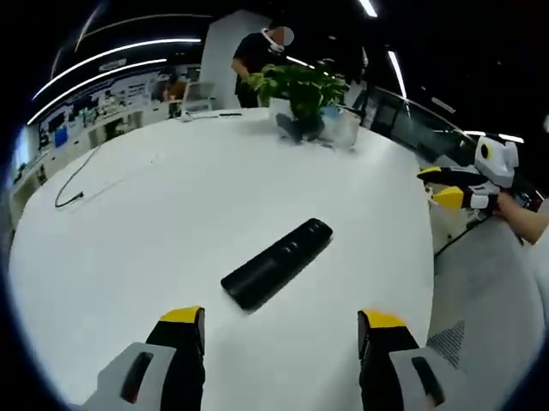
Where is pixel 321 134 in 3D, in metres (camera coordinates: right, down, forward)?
(0.130, -0.311, 0.590)

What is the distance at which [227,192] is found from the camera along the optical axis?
0.28 meters

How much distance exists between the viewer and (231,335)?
0.13 m

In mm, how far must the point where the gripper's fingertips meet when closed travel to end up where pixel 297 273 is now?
70

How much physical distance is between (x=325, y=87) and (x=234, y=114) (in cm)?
50.8

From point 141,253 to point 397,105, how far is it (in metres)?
5.42

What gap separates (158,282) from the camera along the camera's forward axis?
15.0 centimetres

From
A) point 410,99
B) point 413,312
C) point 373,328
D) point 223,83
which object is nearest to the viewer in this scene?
point 373,328

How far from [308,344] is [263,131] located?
0.63m

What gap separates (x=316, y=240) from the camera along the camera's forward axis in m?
0.21

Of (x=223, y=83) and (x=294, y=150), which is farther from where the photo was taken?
(x=223, y=83)

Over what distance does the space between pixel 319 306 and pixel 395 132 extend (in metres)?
5.27

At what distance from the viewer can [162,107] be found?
1.59 m

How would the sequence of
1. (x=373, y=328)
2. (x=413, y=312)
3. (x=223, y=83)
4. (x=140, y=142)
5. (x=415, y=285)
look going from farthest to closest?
1. (x=223, y=83)
2. (x=140, y=142)
3. (x=415, y=285)
4. (x=413, y=312)
5. (x=373, y=328)

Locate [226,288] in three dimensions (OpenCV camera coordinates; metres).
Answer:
(-0.053, 0.062, 0.152)

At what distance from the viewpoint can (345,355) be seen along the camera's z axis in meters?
0.13

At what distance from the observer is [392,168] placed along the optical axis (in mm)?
562

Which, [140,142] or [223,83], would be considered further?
[223,83]

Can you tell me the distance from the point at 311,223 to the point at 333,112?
495 mm

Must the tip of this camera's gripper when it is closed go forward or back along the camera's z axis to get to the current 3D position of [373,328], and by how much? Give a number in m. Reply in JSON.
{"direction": "back", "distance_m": 0.046}

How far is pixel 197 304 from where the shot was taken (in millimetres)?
145

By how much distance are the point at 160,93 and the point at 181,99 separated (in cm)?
49.2

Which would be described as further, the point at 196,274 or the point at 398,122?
the point at 398,122

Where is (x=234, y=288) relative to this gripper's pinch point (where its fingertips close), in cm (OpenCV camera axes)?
(-4.3, 1.1, 2.9)

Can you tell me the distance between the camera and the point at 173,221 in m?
0.22

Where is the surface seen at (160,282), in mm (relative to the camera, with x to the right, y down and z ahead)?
(-130, 65, 151)

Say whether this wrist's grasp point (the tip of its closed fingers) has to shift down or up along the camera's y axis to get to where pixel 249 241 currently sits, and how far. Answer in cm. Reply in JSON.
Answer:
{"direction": "up", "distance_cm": 2.5}
